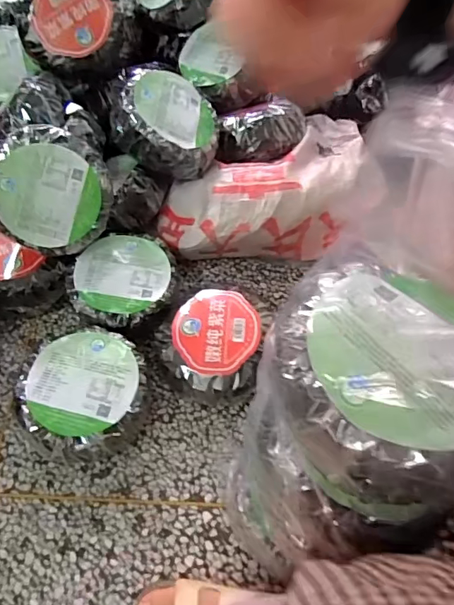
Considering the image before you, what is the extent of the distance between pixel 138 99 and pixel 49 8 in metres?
0.234

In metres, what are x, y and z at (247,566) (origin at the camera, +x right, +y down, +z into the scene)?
(0.025, 0.338, 0.622)

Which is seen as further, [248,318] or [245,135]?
[245,135]

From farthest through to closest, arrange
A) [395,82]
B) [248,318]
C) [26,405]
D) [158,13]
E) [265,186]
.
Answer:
[158,13]
[265,186]
[248,318]
[26,405]
[395,82]

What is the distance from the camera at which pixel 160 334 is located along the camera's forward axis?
2.366ft

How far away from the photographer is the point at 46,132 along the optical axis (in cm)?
66.9

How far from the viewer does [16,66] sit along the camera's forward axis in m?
0.896

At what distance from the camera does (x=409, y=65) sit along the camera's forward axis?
1.128 feet

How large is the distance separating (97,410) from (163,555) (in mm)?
205

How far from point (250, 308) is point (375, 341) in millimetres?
356

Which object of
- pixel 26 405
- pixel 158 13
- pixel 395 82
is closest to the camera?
pixel 395 82

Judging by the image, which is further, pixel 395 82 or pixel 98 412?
pixel 98 412

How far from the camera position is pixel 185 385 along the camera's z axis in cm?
69.4

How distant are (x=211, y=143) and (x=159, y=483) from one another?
1.825ft

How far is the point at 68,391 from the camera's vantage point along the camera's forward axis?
64.2 cm

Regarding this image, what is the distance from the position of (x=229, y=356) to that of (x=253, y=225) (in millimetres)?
242

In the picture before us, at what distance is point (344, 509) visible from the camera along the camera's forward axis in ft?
1.357

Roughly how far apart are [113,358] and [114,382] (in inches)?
1.47

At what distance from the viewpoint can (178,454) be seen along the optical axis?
2.279ft

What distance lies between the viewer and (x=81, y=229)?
721 mm

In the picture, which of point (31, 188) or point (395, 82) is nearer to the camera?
point (395, 82)

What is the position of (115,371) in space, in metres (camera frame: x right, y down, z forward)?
(-0.156, 0.096, 0.657)

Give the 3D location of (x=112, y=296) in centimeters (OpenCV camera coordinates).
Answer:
(-17.8, -1.0, 73.0)
